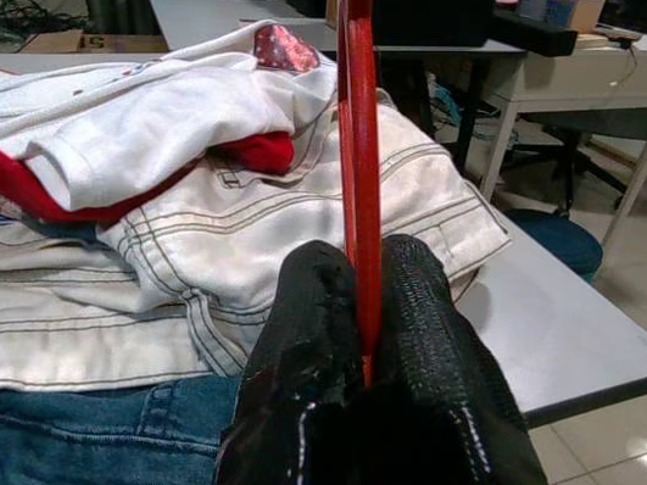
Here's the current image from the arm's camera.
Compared with the spot at pixel column 63, row 139, is the spot at pixel column 609, row 87 closer to the camera? Reply YES or NO.
Answer:
NO
Find the distance between the spot at pixel column 187, row 354 and the camera. Tell me briefly.
Answer:
It's roughly 0.196m from the lens.
Depth order question: does the spot at pixel column 257, row 273 come after the spot at pixel column 389, row 140 going away from the camera? Reply YES or NO.
Answer:
NO
Looking at this photo, is the spot at pixel column 377, row 311 farther from the camera than the spot at pixel column 51, row 479? Reply YES or NO.
Answer:
NO
Distance of the spot at pixel column 187, row 354 relative to the spot at pixel column 377, row 311? Tell me briefly.
Answer:
Approximately 0.145m.
